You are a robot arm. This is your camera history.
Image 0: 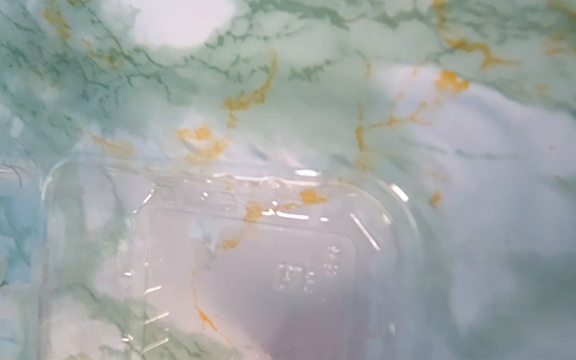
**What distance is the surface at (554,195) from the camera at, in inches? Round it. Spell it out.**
Four inches

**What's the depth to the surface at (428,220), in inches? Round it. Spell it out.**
Four inches

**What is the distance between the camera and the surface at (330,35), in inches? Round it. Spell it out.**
Five inches

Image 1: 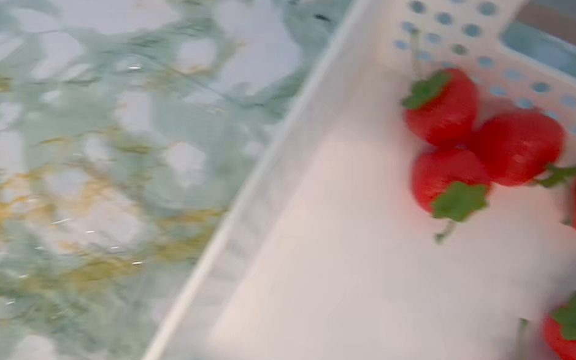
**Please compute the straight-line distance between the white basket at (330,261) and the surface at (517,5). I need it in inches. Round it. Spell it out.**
Six inches

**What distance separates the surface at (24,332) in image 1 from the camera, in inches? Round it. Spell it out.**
Ten inches

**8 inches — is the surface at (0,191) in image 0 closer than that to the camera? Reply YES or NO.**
YES

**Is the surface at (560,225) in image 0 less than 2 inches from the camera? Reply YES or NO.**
NO

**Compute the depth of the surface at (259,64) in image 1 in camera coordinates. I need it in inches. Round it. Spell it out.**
Twelve inches

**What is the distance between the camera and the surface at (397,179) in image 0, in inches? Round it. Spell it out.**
Four inches

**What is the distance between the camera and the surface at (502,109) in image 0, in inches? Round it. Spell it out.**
Four inches

